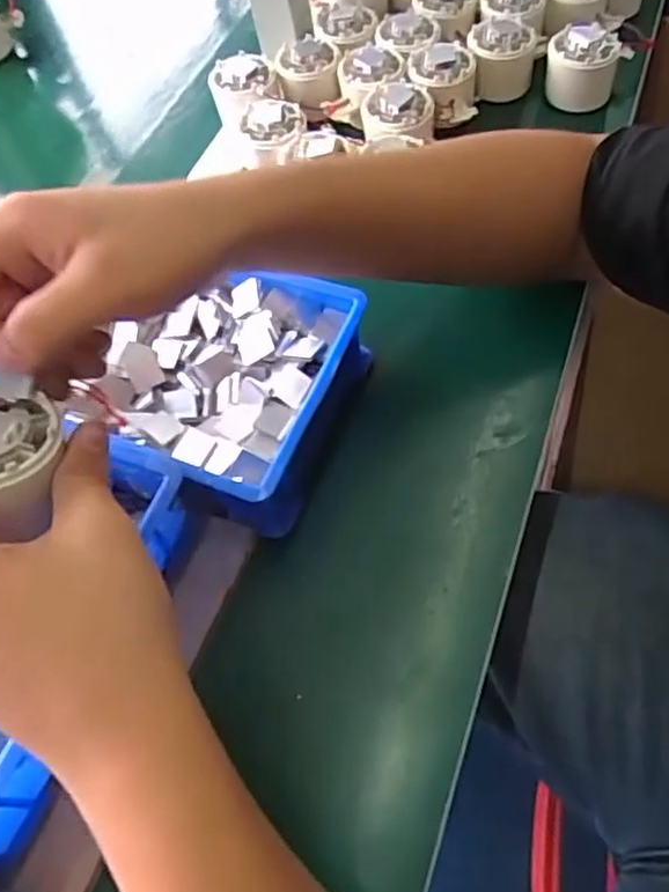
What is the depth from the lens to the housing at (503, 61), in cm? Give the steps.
Opposite edges: (503, 18), (503, 104)
Physical size across the view ~ 7.7 cm
Size in the image = 104 - 18 = 86 px
Focal length ~ 740 px
Depth = focal length * physical size / size in the image = 740 * 7.7 / 86 = 66.3 cm
